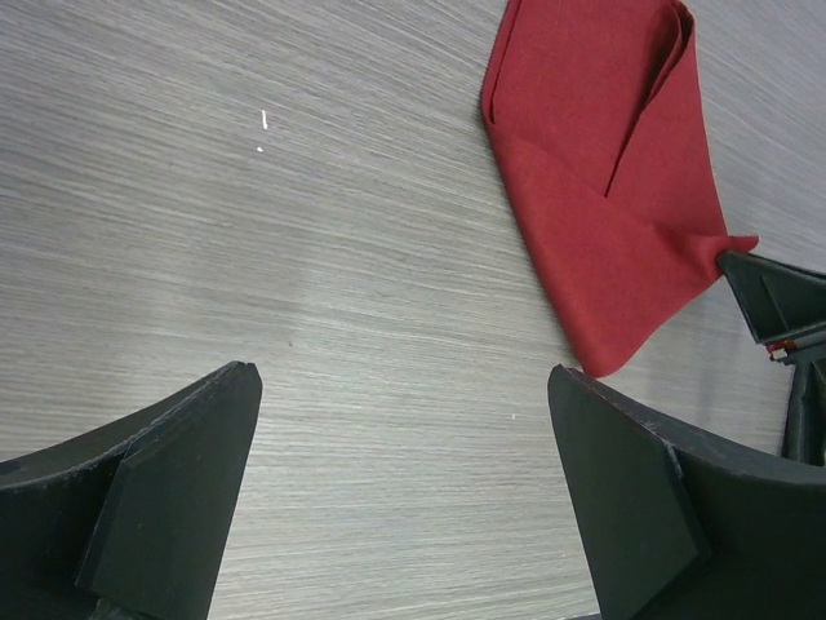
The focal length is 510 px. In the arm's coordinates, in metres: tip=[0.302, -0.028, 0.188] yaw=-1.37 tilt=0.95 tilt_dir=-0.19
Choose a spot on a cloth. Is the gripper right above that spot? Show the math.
Cloth: at (591, 110)
Going straight down, the gripper lands at: (267, 336)
Offset right in the image ≈ 0.259 m
Offset up in the image ≈ 0.177 m
Image right, in the arm's axes = (cos(yaw), sin(yaw)) = (cos(-1.37), sin(-1.37)) = (0.199, -0.980)
Image up, in the arm's axes = (-sin(yaw), cos(yaw)) = (0.980, 0.199)
Move = offset right × image right + offset up × image up = 0.259 × (0.199, -0.980) + 0.177 × (0.980, 0.199) = (0.225, -0.219) m
New position = tip + move = (0.302, -0.028) + (0.225, -0.219) = (0.527, -0.247) m
Distance to move = √(0.225² + (-0.219)²) = 0.314 m
Lined up (within 0.02 m)? 0.314 ≥ 0.02, so no
